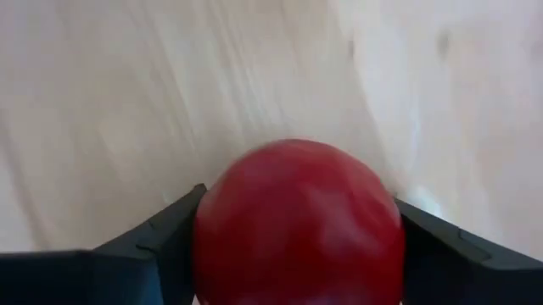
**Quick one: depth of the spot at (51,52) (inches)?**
5.8

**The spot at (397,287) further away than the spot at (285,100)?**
Nope.

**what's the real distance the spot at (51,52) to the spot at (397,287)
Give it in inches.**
7.6

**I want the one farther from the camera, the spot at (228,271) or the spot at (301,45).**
spot at (301,45)

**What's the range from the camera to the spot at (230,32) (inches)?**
5.9

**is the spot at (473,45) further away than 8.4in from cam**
Nope.

